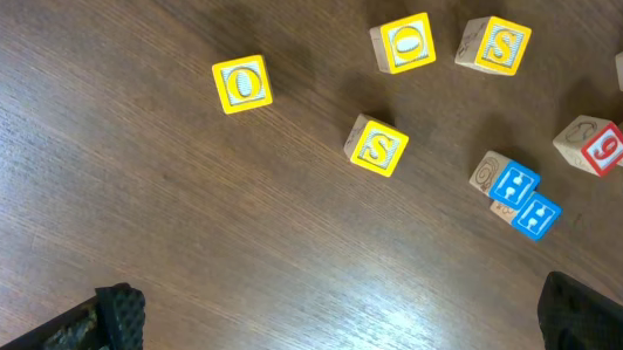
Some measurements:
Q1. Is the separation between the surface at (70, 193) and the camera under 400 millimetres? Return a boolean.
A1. true

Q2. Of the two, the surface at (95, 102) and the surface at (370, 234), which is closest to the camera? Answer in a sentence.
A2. That would be the surface at (95, 102).

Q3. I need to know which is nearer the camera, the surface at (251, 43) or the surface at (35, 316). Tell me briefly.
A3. Looks like the surface at (251, 43).

